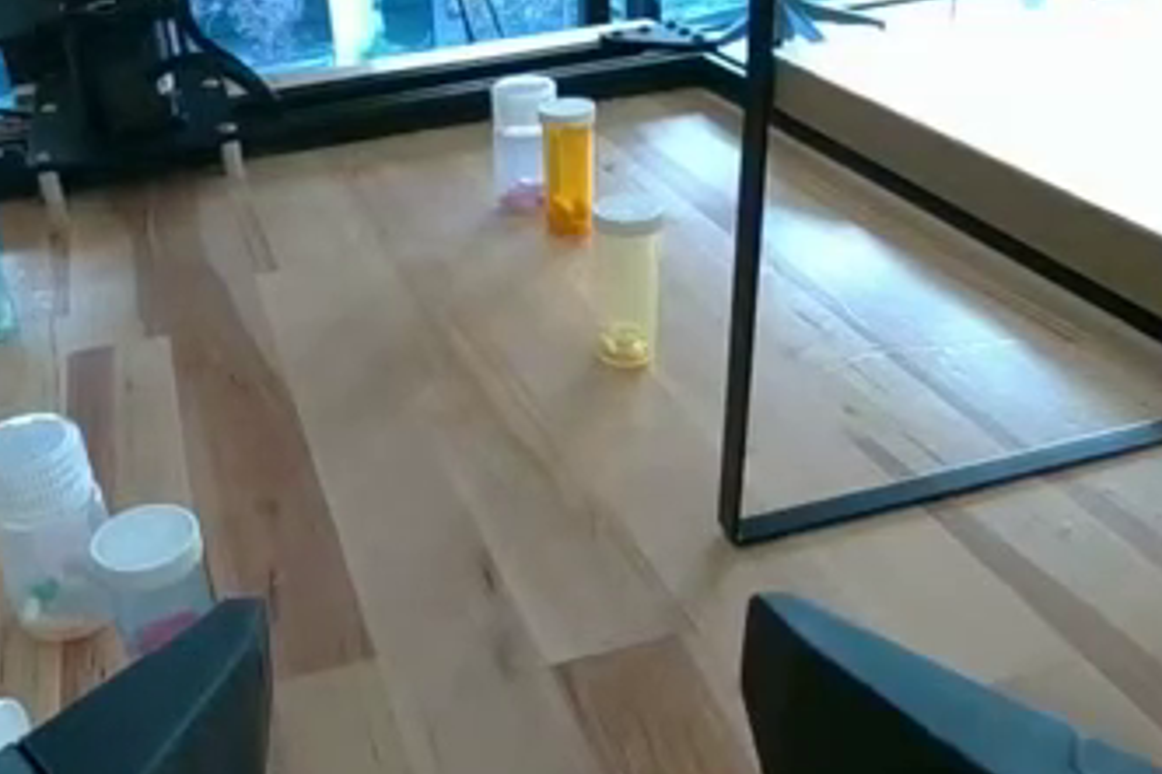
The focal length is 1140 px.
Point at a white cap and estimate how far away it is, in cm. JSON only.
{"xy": [152, 537], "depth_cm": 27.3}
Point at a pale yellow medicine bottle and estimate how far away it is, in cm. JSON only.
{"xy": [624, 250], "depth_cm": 42.6}
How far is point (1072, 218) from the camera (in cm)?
47.3
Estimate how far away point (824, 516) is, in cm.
35.5
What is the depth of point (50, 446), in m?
0.308
